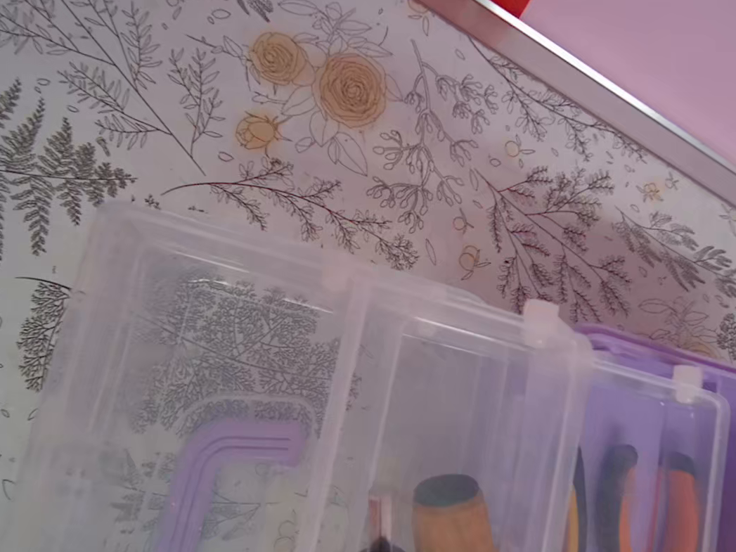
Can you tell how far the purple handle at pixel (x=178, y=530) is from the camera? I need it in cm. Number only. 21.5
i need the depth for the spot at pixel (x=633, y=293)
I need it in cm. Number only. 28.2
Tell me the distance between the camera and the spot at pixel (x=673, y=20). I need it in cm. Number only. 27.1
Is it more than 70cm from the camera to the spot at pixel (x=626, y=15)? True or false? false
For this image, determine the depth of the spot at pixel (x=612, y=185). I need it in cm. Number only. 29.1
